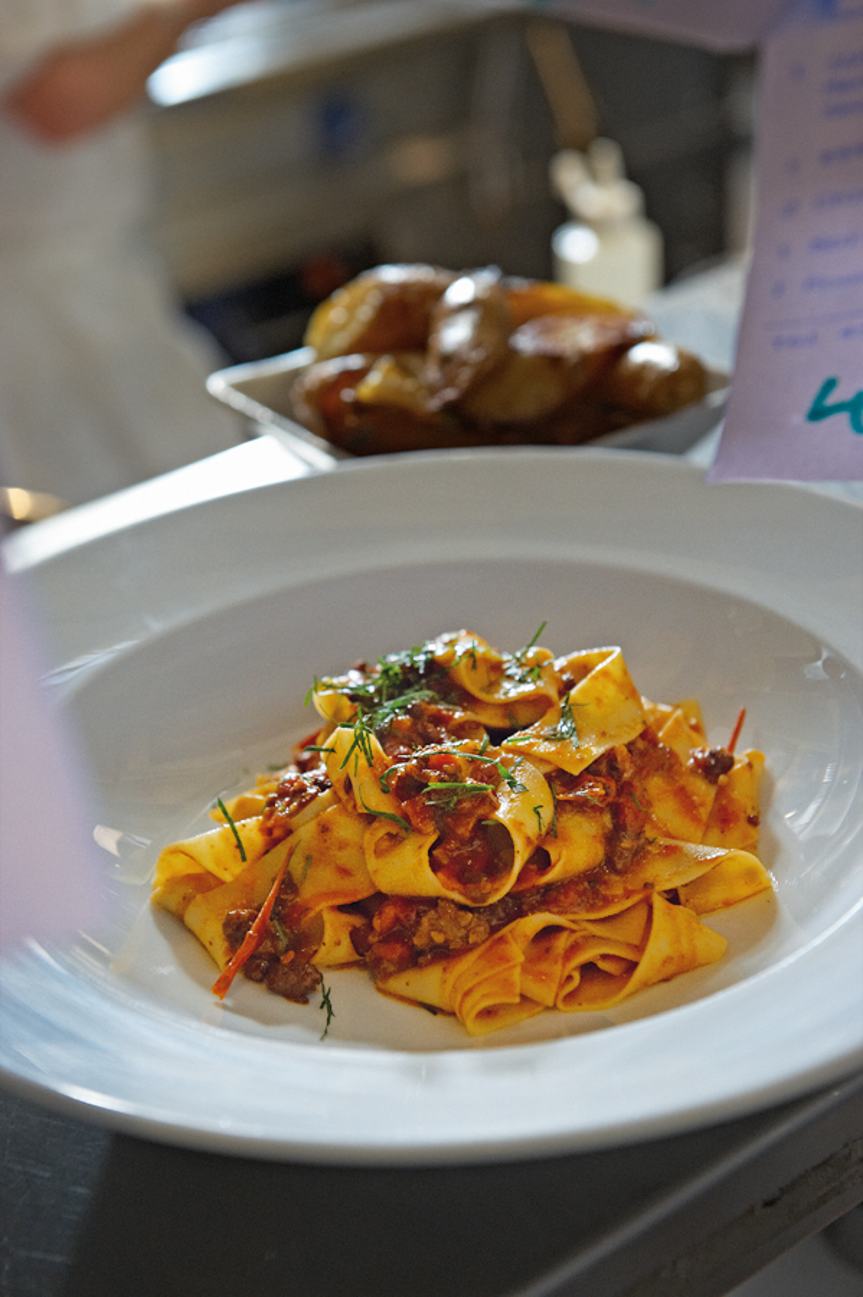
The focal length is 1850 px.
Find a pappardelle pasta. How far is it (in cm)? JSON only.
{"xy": [477, 839], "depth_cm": 47.9}
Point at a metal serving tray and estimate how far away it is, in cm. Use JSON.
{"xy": [316, 451], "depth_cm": 68.3}
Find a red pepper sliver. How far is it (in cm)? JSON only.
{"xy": [249, 938], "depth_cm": 46.9}
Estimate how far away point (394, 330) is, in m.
0.694
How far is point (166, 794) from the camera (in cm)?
54.2
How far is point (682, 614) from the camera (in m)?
0.562
